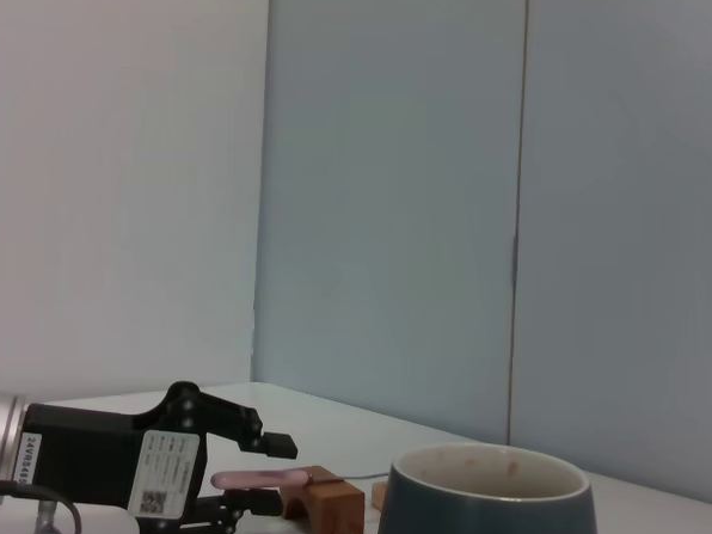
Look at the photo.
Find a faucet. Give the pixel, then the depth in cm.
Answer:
Faucet not found
